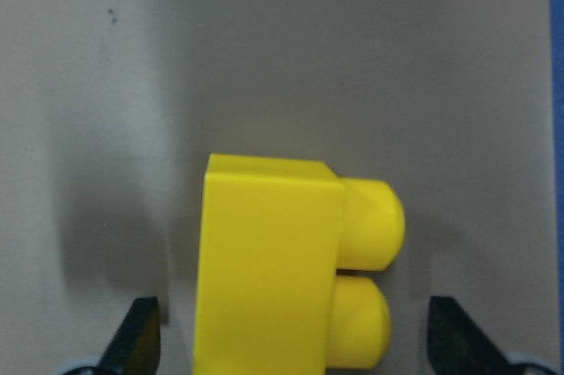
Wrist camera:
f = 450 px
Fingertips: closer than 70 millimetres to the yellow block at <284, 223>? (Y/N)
Y

